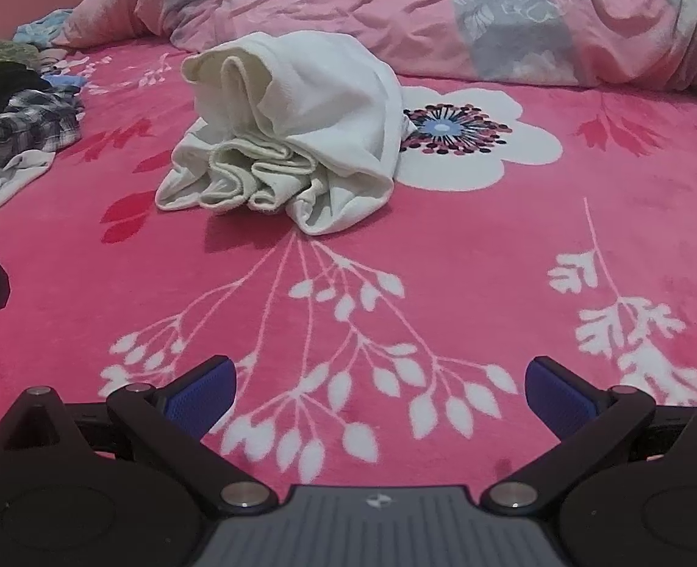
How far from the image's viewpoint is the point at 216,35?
69.4cm

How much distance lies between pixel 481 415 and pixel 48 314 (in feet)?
0.892

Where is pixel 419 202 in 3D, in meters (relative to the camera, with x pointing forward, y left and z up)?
(0.328, -0.052, 0.059)

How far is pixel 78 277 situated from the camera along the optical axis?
0.934 ft

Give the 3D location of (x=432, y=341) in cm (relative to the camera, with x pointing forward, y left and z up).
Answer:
(23.0, -4.3, -3.0)

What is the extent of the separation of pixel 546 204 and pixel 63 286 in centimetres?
36.1

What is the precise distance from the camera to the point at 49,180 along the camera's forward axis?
0.415 m

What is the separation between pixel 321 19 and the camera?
0.588m

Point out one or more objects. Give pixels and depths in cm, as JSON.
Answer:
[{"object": "pink flowered bedspread", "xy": [646, 221], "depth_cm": 29.5}, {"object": "crumpled cream-white garment", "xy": [298, 135], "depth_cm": 30.2}]

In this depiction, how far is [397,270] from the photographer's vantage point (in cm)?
27.3

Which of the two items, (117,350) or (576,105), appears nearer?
(117,350)

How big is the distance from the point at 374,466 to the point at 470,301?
112 mm

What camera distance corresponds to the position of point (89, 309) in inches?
10.25

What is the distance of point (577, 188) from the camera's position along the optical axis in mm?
334

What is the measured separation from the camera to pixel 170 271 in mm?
286

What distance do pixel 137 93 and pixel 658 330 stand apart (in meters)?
0.692

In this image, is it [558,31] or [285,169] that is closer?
[285,169]
